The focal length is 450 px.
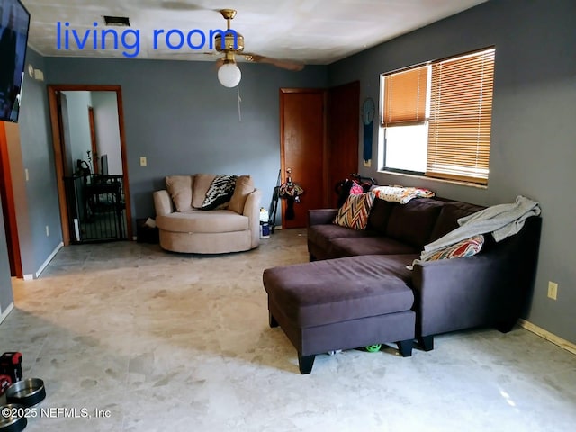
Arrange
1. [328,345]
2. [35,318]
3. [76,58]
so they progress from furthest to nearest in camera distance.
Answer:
[76,58] > [35,318] > [328,345]

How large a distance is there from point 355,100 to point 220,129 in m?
1.88

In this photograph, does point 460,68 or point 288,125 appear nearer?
point 460,68

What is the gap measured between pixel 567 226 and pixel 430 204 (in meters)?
1.16

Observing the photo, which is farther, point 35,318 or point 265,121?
point 265,121

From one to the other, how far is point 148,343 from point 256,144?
3.86m

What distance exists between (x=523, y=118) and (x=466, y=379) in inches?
72.3

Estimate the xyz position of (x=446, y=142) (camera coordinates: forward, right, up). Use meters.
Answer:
(4.05, 1.44, 0.66)

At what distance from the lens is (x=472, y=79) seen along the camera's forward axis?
12.0ft

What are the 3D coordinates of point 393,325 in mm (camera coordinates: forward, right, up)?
(2746, 649, -671)

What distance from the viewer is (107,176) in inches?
248

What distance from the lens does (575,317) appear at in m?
2.82

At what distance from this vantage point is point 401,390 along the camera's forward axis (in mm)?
2447

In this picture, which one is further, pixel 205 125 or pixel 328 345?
pixel 205 125

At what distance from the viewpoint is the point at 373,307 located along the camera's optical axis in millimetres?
2676

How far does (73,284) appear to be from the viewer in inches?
169

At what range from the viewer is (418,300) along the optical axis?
2795mm

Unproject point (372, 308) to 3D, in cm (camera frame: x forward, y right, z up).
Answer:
(267, 50, -55)

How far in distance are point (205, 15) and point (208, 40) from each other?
96 centimetres

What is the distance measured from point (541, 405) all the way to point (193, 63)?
538 cm

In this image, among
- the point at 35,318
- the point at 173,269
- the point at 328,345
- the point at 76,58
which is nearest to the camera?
the point at 328,345

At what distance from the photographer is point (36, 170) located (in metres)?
4.92

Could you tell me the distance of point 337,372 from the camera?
264 centimetres
